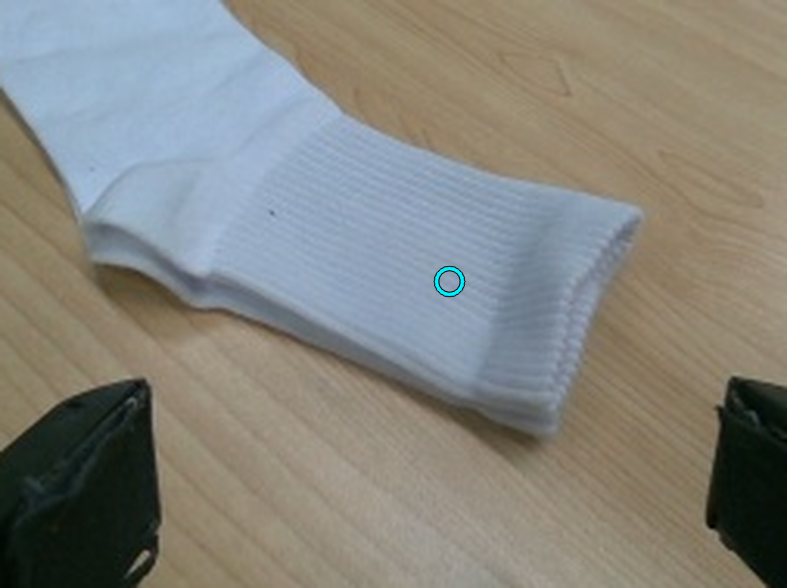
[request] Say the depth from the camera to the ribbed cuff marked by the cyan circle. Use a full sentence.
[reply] The ribbed cuff marked by the cyan circle has a depth from the camera of 18.8 cm.
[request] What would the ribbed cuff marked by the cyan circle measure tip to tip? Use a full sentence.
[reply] Based on the photo, the length of the ribbed cuff marked by the cyan circle is estimated at 10.2 cm.
